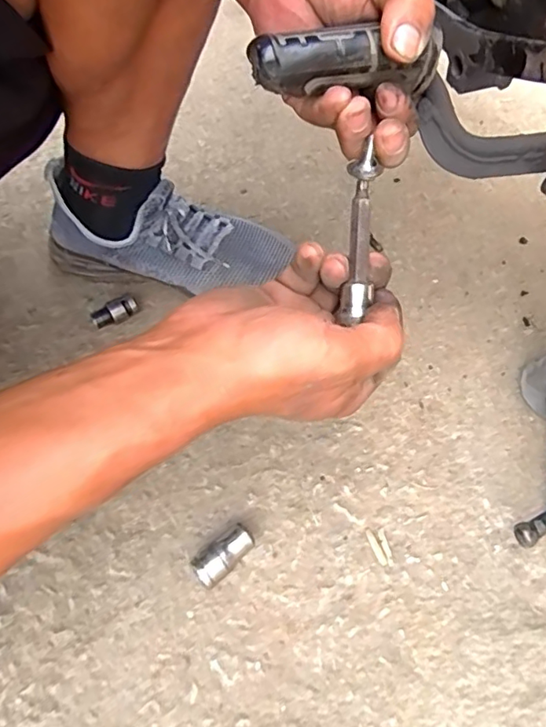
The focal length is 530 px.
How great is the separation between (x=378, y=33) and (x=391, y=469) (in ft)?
0.978

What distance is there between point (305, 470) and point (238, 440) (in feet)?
0.195

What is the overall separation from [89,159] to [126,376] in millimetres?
265

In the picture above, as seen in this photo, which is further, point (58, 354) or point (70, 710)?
point (58, 354)

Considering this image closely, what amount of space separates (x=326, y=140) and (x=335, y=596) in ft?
1.752

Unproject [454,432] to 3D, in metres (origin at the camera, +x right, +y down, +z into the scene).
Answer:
(0.145, 0.053, 0.421)

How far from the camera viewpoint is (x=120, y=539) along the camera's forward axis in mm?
404

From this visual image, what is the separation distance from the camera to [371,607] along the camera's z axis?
361 mm

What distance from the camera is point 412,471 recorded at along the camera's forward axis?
1.337 feet

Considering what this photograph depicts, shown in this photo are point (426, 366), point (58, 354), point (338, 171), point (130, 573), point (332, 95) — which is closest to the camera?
point (332, 95)

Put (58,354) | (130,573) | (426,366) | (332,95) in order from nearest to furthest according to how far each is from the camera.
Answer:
(332,95), (130,573), (426,366), (58,354)

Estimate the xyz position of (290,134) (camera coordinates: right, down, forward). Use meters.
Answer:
(0.024, -0.309, 0.687)

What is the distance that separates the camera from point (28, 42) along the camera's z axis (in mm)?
285

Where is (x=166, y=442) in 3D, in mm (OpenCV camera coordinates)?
(-43, 31, 239)

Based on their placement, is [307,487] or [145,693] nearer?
[145,693]

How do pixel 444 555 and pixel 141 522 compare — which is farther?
pixel 141 522

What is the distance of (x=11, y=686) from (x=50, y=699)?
26 millimetres

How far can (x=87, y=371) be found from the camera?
9.74 inches

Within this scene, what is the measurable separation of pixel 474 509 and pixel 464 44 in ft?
1.012

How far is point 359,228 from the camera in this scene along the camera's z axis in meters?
0.276

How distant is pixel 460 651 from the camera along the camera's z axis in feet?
1.105

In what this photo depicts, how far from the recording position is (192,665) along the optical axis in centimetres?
35.5

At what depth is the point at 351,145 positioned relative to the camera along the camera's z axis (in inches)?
10.45
